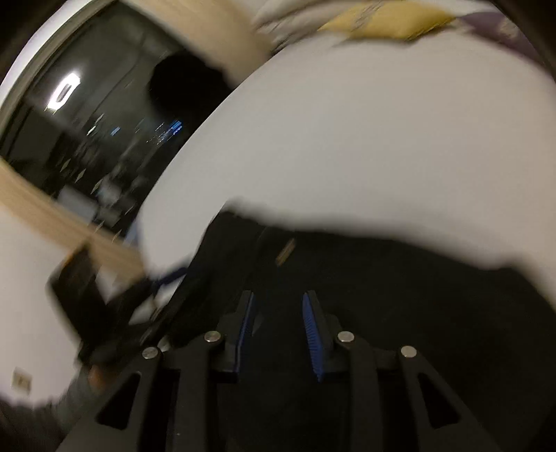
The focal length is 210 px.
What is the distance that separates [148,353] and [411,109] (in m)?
0.35

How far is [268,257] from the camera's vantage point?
23.1cm

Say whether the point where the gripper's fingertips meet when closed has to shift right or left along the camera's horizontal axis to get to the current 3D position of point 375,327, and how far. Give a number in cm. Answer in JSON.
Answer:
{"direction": "right", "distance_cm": 7.1}

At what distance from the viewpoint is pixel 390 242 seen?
0.543 ft

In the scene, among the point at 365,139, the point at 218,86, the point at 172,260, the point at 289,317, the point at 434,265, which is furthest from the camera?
the point at 218,86

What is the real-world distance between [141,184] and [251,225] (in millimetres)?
2654

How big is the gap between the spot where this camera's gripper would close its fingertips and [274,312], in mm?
71

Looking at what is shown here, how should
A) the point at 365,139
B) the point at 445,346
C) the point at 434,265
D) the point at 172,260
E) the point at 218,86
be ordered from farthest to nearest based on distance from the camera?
the point at 218,86 → the point at 172,260 → the point at 365,139 → the point at 434,265 → the point at 445,346

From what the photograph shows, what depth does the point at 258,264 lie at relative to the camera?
232mm

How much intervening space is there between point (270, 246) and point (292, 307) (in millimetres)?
76

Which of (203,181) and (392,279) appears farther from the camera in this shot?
(203,181)

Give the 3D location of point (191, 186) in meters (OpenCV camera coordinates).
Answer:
(-0.231, -0.145, 0.526)

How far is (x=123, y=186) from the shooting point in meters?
2.16

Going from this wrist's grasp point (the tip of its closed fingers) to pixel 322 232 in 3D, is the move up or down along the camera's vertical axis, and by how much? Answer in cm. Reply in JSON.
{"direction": "up", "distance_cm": 4.5}

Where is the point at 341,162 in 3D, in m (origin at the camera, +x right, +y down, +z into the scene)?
(0.077, -0.097, 0.244)

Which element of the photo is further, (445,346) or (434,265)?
(434,265)

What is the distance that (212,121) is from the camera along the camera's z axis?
2.544ft

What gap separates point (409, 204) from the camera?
0.559 ft

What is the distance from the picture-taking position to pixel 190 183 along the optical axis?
1.771ft

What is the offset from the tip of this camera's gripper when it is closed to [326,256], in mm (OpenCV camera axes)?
(43, -22, 67)

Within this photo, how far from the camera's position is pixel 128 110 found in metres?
1.64

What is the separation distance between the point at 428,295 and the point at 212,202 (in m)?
0.38

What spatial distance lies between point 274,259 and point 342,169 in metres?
0.13

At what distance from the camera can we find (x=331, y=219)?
217 mm

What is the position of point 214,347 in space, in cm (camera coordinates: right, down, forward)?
(-2.5, 4.1, 7.3)

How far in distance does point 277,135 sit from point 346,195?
8.82 inches

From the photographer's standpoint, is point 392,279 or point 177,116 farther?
point 177,116
